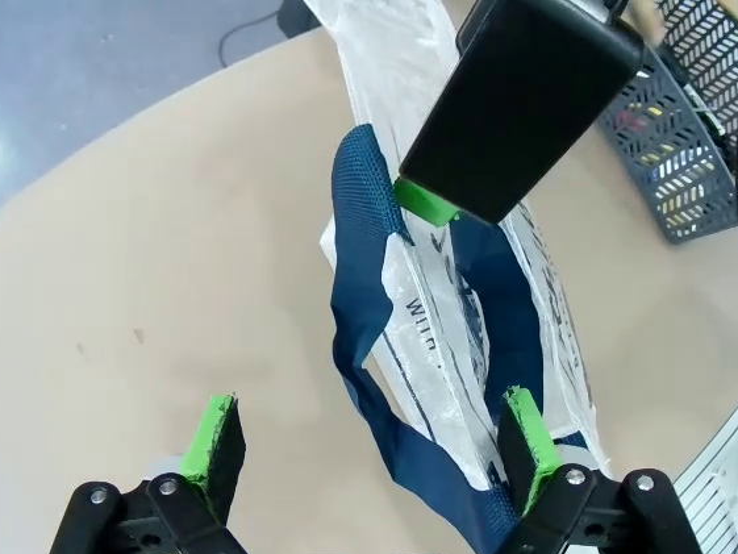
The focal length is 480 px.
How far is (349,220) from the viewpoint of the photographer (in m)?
0.150

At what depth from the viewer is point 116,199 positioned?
1.280ft

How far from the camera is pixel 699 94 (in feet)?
1.639

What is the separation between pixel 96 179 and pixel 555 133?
0.425m

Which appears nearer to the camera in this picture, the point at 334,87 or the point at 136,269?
the point at 136,269

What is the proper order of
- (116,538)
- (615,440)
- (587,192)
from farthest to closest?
1. (587,192)
2. (615,440)
3. (116,538)

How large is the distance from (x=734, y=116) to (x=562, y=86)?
597mm

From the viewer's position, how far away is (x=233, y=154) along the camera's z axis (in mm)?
410

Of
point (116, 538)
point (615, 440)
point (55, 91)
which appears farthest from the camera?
point (55, 91)

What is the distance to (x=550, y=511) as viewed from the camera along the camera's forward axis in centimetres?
8.4

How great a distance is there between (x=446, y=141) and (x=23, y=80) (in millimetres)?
1908

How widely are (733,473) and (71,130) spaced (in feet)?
6.256

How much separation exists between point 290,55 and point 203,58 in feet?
3.889

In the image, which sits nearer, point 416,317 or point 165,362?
point 416,317

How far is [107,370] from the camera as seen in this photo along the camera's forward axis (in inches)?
14.21

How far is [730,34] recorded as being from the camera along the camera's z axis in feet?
1.316

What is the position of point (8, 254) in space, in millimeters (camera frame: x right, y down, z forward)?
(-349, -24, 367)

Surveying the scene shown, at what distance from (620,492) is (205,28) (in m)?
1.725

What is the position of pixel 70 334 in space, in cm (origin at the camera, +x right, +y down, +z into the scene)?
(-26.4, 4.9, 36.2)

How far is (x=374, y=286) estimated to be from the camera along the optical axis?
0.148 m

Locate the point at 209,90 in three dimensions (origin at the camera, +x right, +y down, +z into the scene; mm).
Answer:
(-155, -181, 421)

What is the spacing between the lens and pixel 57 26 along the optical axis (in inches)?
53.82

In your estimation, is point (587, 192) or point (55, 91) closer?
point (587, 192)
